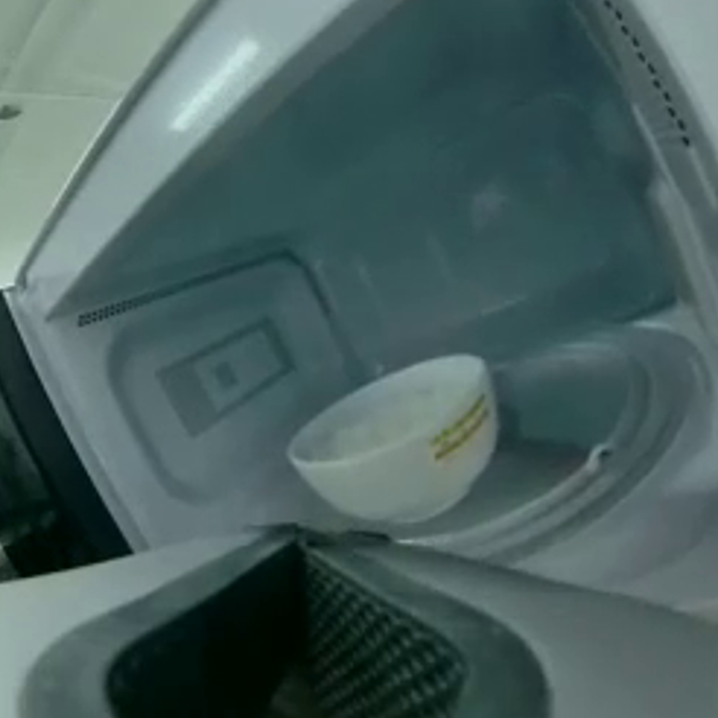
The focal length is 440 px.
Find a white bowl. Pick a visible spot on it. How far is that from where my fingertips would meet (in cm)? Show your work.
Where the fingertips would meet: at (274, 517), depth: about 10.7 cm
White bowl: at (401, 450), depth: about 15.2 cm
Ahead = object depth - fingertip depth = 15.2 - 10.7 = 4.5 cm
Right of the fingertips: about 4.3 cm
Down from the fingertips: about -0.3 cm
Distance = sqrt(ahead^2 + right^2 + down^2) = sqrt(4.5^2 + 4.3^2 + (-0.3)^2) = 6.2 cm
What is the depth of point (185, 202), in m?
0.17
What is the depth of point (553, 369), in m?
0.25
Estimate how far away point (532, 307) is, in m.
0.34
